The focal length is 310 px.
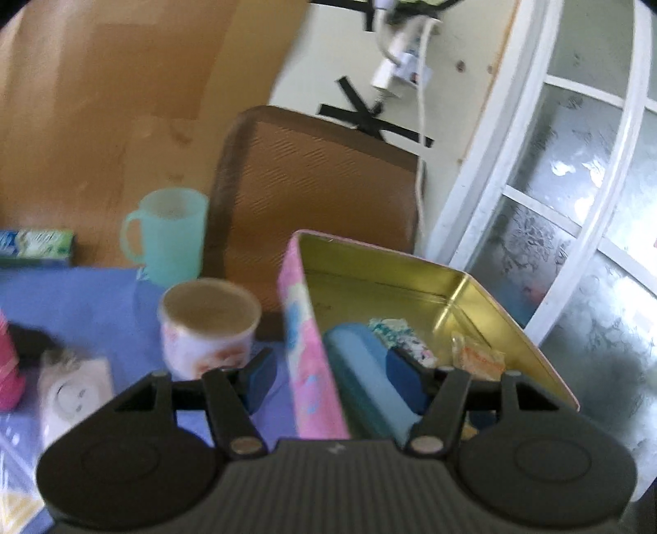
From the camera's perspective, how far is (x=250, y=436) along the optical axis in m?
0.063

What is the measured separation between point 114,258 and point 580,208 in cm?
72.4

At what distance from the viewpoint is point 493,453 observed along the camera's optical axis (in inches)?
2.02

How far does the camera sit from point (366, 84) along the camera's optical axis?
15.27 inches

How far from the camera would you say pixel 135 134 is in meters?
0.291

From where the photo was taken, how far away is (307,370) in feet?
0.707

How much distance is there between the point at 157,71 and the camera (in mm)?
257

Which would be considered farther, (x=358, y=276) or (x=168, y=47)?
(x=358, y=276)

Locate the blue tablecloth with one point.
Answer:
[74, 288]

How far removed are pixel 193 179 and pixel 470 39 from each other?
55.3 cm

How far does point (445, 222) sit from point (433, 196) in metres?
0.065

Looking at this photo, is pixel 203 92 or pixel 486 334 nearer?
pixel 203 92

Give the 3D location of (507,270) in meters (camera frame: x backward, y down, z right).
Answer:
(-0.532, -0.023, 0.335)

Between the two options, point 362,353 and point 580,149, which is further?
point 580,149

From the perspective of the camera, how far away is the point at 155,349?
23.3 cm

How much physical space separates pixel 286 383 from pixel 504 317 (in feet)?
1.043

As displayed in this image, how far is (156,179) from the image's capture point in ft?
1.112

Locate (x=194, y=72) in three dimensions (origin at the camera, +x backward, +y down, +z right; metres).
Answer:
(-0.281, -0.257, -0.173)
